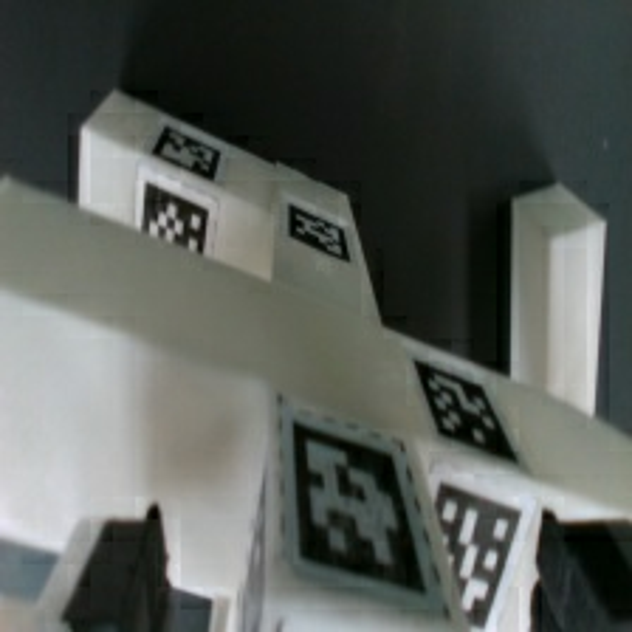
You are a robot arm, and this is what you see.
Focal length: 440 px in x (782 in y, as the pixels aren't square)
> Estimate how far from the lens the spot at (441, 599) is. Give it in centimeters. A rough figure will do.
7 cm.
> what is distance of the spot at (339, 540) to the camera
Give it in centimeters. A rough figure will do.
7 cm.
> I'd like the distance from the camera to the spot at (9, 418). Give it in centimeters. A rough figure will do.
8 cm.
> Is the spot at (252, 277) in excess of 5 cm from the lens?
Yes.
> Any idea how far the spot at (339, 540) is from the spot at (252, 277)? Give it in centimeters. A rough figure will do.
5 cm.
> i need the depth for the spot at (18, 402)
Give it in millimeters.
78 mm.
